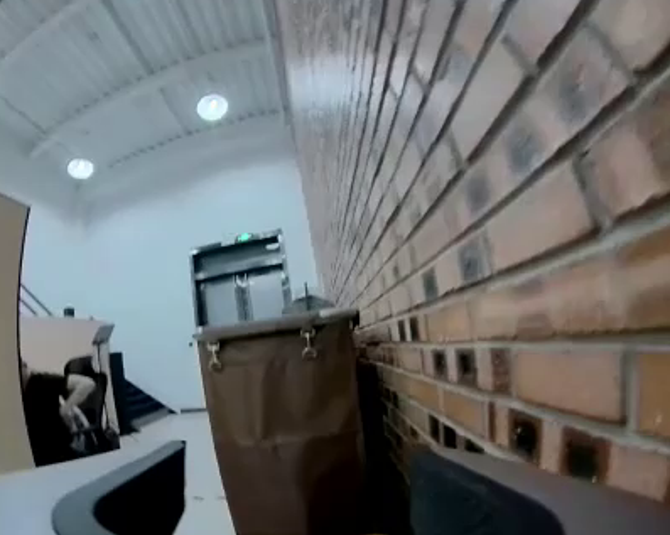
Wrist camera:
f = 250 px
Need depth of the surface at (196, 242) from the camera. Report lengths in m.
Answer:
4.55 m
Is the surface at (431, 247) nearer than 0.6 m to the camera or not? Answer yes or no.
Answer:
yes
Could you tell me how far apart the surface at (196, 242) and the surface at (286, 265) really are (m)?
Answer:
1.84 m
Find the depth of the surface at (286, 265). Report lengths in m.
Answer:
4.51 m
Roughly how far is the surface at (75, 427) from the surface at (142, 399) in the actual scene (m)?
Answer:
3.19 m
What's the camera's distance to the surface at (183, 299) (m)?
Answer:
4.21 m
